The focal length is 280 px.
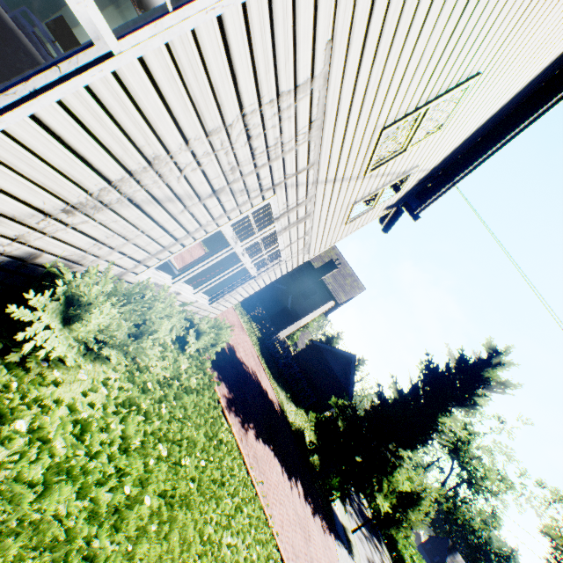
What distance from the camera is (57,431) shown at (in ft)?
6.89

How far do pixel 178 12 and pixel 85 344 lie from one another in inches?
118

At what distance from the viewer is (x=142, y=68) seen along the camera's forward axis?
1.61 metres

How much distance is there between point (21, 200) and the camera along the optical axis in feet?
6.21

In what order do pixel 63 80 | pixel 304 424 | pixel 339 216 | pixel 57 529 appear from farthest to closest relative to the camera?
pixel 304 424 > pixel 339 216 > pixel 57 529 > pixel 63 80

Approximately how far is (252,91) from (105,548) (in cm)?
376

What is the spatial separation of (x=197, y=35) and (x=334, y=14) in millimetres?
1023

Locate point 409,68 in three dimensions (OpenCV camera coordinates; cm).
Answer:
(133, -221, 292)

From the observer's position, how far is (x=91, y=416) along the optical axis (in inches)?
109

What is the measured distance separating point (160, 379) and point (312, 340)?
2040cm

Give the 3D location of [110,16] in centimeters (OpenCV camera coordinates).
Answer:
(-546, -846, 898)

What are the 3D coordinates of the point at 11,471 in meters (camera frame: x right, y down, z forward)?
(-1.69, 1.19, 1.76)

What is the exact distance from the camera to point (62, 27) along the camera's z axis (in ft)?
26.0

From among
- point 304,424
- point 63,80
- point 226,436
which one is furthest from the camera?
point 304,424

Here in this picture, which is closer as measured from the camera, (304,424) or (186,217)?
(186,217)

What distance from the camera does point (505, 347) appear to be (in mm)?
18000

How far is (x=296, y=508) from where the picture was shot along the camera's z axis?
401 inches

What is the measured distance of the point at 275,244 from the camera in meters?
6.25

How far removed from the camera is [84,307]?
104 inches

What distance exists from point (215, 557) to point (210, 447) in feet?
4.71

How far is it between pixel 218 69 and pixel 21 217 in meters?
1.73

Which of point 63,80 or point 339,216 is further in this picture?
point 339,216

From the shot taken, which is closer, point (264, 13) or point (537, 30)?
point (264, 13)
